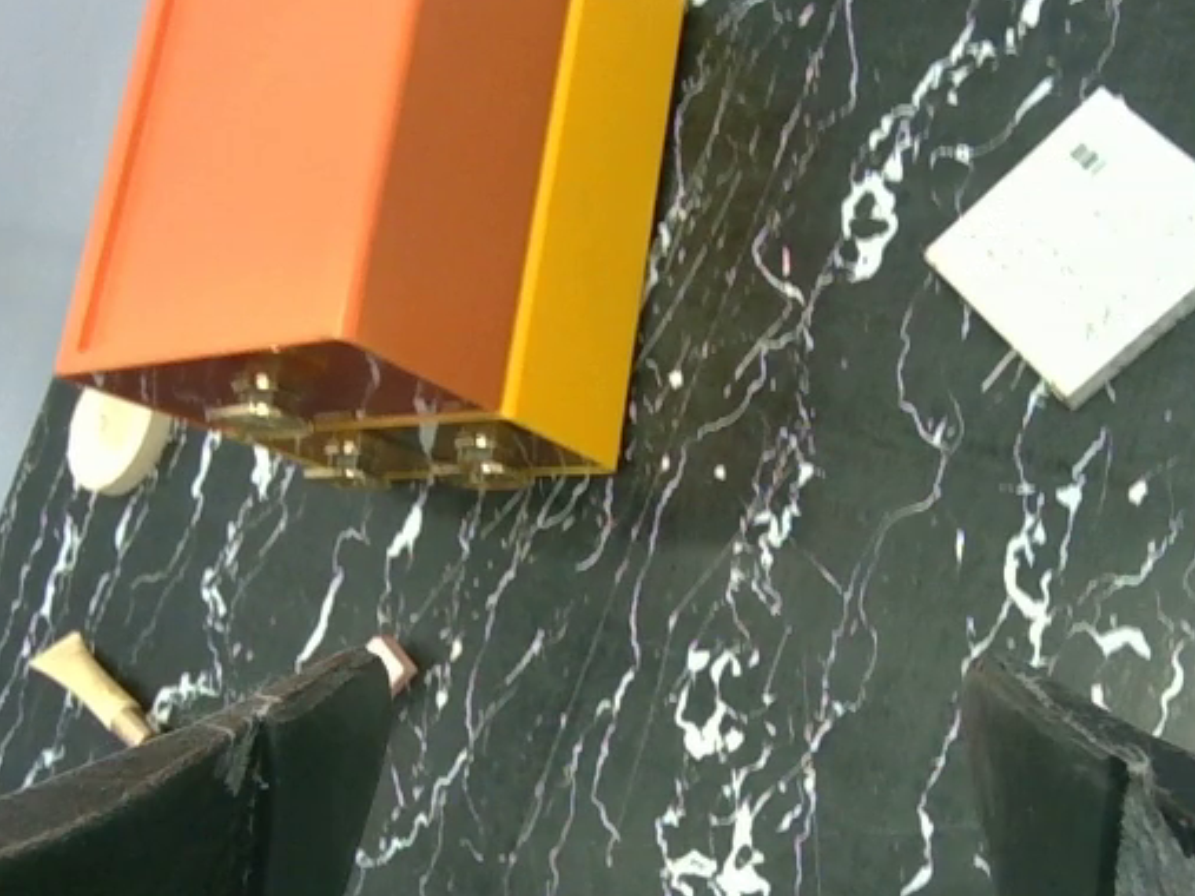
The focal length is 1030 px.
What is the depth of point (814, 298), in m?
0.400
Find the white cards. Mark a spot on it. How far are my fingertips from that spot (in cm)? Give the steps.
Where the fingertips would meet: at (669, 671), depth ≈ 14.9 cm
White cards: at (1101, 244), depth ≈ 33.1 cm
Forward = object depth − fingertip depth = 33.1 − 14.9 = 18.2 cm
Right of the fingertips ≈ 13.1 cm
Down from the fingertips ≈ -11.7 cm
Straight-line distance = √(forward² + right² + down²) = √(18.2² + 13.1² + (-11.7)²) = 25.3 cm
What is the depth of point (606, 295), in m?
0.415
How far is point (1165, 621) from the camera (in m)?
0.312
